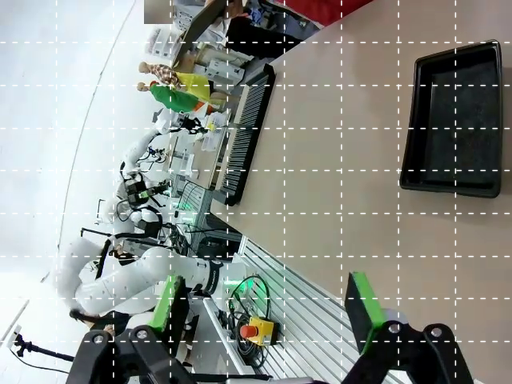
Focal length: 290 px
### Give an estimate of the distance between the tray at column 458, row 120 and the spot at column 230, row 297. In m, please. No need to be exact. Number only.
0.9

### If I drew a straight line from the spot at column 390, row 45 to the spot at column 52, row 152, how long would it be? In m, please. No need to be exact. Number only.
5.5

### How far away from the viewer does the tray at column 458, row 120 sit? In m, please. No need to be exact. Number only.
0.3

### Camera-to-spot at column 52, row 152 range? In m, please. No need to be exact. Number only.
4.2

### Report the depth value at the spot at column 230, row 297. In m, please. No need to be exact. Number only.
1.0

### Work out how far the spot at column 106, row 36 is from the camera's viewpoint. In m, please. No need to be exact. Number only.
4.1

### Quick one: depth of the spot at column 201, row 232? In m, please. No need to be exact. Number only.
2.1

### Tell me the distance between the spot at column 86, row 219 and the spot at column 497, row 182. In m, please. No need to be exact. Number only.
5.7

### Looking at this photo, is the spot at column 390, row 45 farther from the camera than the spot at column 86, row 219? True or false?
False

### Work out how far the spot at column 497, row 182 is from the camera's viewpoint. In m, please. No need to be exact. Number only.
0.2

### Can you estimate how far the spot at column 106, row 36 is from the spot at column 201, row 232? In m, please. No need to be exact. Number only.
4.4

